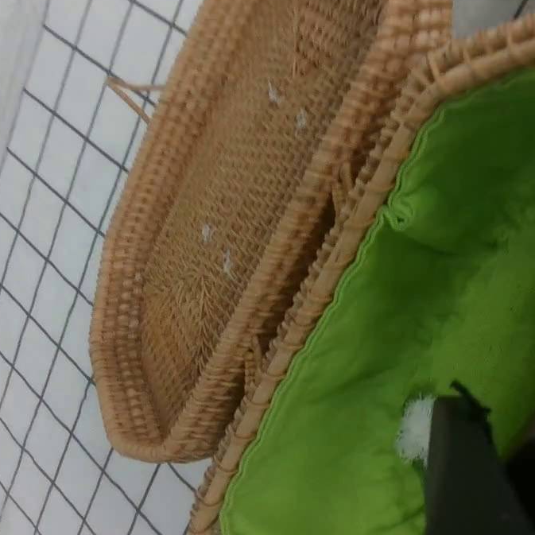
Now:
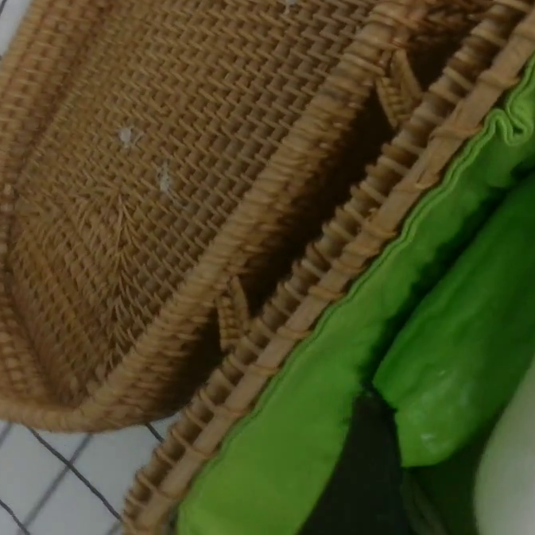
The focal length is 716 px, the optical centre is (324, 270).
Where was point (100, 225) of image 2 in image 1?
[191, 301]
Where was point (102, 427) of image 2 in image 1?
[183, 457]
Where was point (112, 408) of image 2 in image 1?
[185, 442]
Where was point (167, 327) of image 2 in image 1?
[210, 377]
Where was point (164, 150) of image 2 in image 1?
[227, 241]
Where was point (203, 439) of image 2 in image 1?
[225, 460]
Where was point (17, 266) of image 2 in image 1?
[144, 336]
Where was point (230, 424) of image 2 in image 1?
[243, 448]
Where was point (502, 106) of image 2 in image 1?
[386, 203]
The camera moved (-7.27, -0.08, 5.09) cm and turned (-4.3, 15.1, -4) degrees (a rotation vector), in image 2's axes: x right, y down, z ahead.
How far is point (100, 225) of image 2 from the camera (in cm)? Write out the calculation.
Match in image 1: (191, 301)
Lens distortion: small
Without the rotation = (191, 301) rotated by (4.3, -15.1, 4) degrees = (-19, 230)
Parallax in x = -19 - 100 = -119 px
Pixels from centre = -19 - 324 = -343 px
Depth = (focal length * move right - pixels from centre * move ahead) / parallax = (716 * (-7.27) - (-343) * 5.09) / (-119) = (-5205.32 - (-1745.87)) / (-119) = -3459.45 / (-119) = 29.1 cm
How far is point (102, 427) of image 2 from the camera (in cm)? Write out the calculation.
Match in image 1: (183, 457)
Lens distortion: small
Without the rotation = (183, 457) rotated by (4.3, -15.1, 4) degrees = (-37, 397)
Parallax in x = -37 - 102 = -139 px
Pixels from centre = -37 - 324 = -361 px
Depth = (focal length * move right - pixels from centre * move ahead) / parallax = (716 * (-7.27) - (-361) * 5.09) / (-139) = (-5205.32 - (-1837.49)) / (-139) = -3367.83 / (-139) = 24.2 cm
